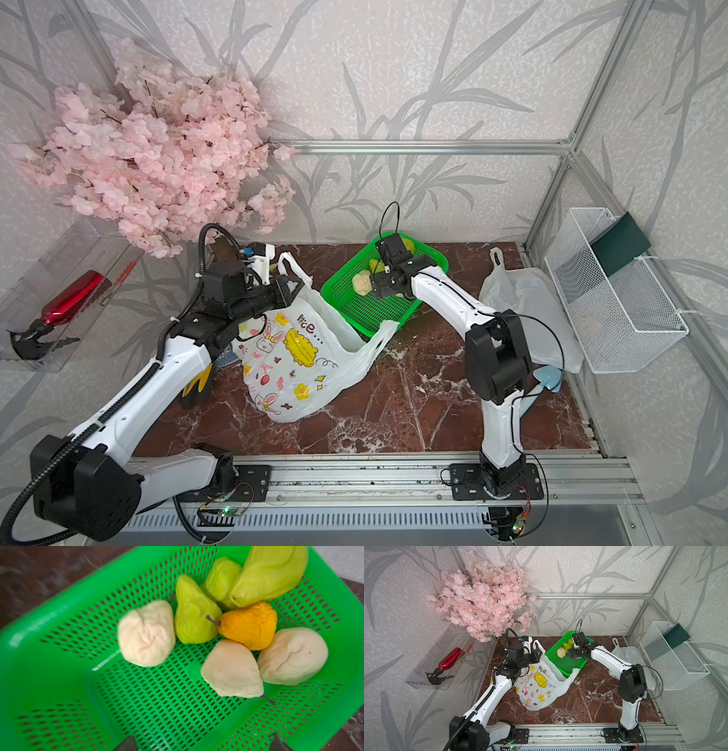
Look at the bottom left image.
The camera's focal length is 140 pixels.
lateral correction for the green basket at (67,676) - left
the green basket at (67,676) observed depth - 19 cm
